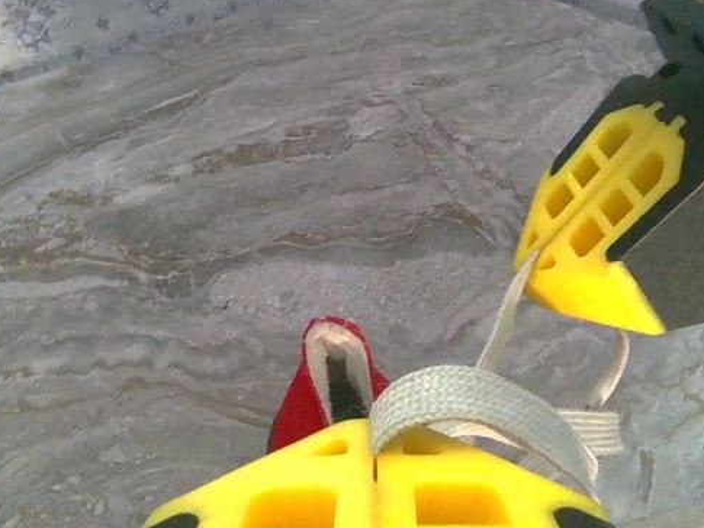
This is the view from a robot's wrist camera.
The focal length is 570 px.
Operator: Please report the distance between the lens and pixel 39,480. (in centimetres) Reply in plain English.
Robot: It's about 23.0 cm away.
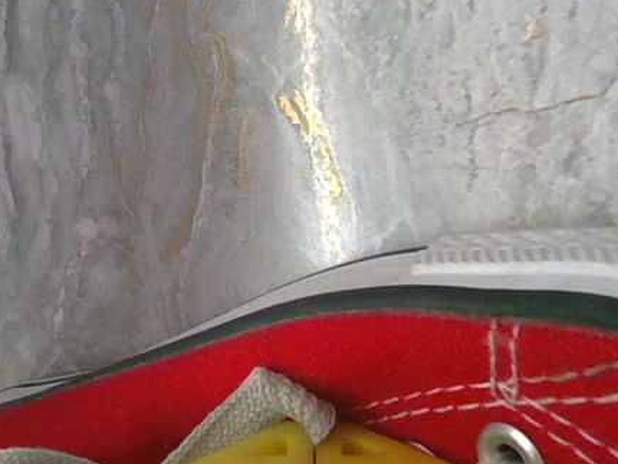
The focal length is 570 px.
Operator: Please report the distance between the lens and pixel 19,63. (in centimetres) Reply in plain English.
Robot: It's about 15.1 cm away.
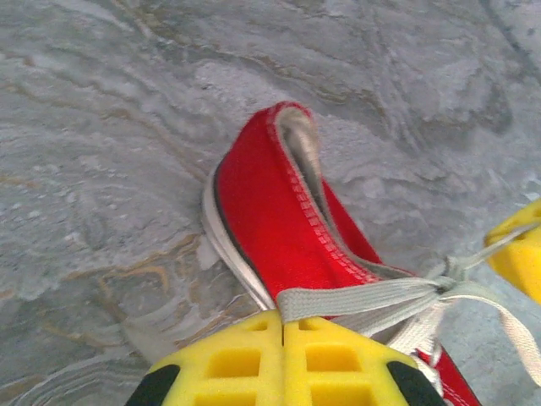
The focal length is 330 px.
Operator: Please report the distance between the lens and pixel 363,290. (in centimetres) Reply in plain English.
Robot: It's about 9.9 cm away.
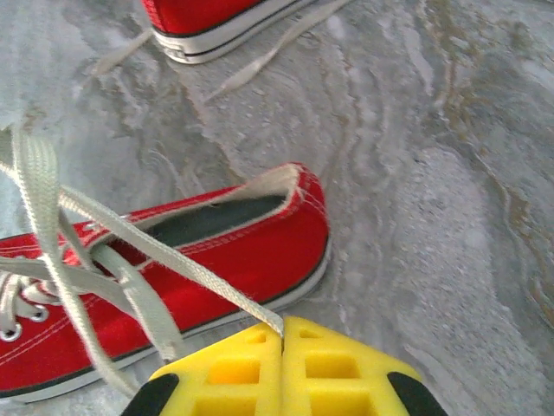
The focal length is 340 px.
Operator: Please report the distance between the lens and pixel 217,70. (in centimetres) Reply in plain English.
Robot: It's about 27.3 cm away.
